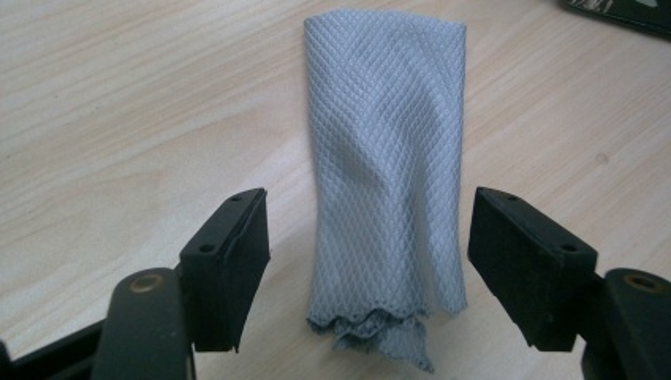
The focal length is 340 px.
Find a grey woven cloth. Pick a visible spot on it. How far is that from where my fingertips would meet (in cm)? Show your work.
Where the fingertips would meet: pixel (364, 212), depth: about 11.4 cm
Grey woven cloth: pixel (385, 56), depth: about 15.5 cm
Forward = object depth - fingertip depth = 15.5 - 11.4 = 4.1 cm
Right of the fingertips: about 1.3 cm
Down from the fingertips: about -6.8 cm
Total distance = sqrt(forward^2 + right^2 + down^2) = sqrt(4.1^2 + 1.3^2 + (-6.8)^2) = 8.0 cm
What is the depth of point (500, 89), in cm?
16.6
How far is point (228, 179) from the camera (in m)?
0.141
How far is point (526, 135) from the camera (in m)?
0.160
